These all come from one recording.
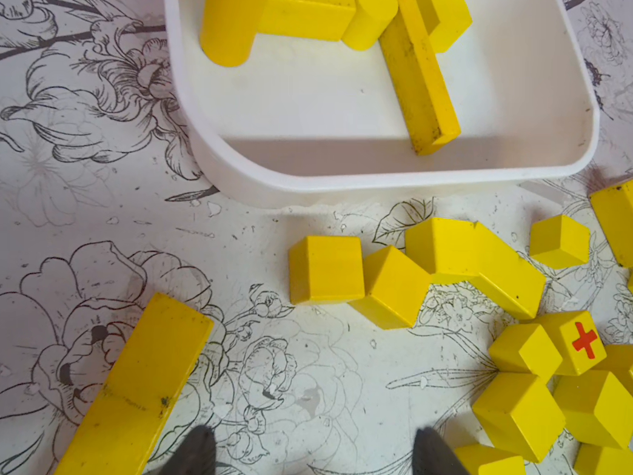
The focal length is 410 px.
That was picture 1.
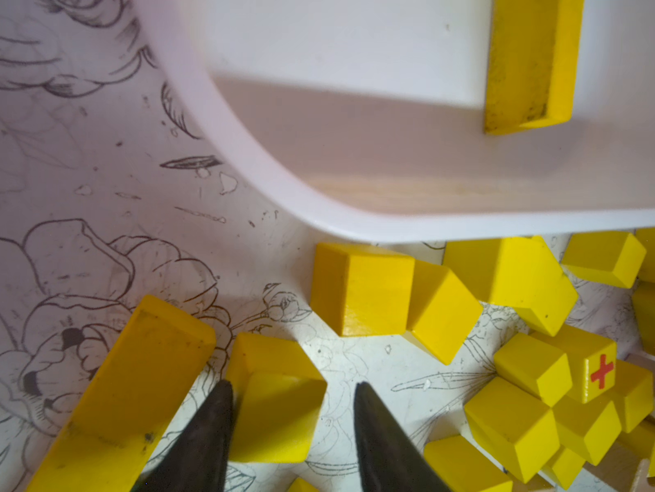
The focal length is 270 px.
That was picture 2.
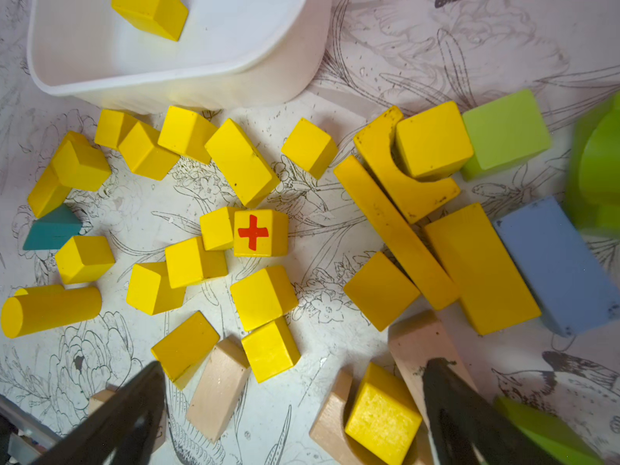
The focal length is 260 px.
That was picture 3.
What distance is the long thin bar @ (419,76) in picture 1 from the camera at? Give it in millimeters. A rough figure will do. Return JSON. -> {"result_mm": 252}
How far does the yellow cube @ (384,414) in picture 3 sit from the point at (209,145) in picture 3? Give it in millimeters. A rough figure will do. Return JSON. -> {"result_mm": 202}
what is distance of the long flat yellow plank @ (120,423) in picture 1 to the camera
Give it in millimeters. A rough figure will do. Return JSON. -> {"result_mm": 167}
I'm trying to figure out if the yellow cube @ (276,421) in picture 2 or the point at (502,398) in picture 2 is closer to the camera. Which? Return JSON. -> {"result": "yellow cube @ (276,421) in picture 2"}
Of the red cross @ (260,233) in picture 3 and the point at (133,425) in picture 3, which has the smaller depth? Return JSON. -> {"result": "point at (133,425) in picture 3"}
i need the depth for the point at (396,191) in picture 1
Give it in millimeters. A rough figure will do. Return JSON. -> {"result_mm": 187}
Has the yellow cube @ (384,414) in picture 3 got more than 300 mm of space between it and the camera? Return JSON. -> {"result": false}
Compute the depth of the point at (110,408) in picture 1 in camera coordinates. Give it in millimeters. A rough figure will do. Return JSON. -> {"result_mm": 168}
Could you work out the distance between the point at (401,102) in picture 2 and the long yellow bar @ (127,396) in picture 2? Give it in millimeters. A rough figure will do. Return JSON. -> {"result_mm": 153}
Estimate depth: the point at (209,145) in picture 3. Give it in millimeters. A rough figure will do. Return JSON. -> {"result_mm": 199}
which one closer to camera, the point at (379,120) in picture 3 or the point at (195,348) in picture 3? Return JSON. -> {"result": "point at (379,120) in picture 3"}
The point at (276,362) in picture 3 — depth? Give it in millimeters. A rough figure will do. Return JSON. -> {"result_mm": 175}
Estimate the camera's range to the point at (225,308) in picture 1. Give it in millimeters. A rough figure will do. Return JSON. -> {"result_mm": 206}
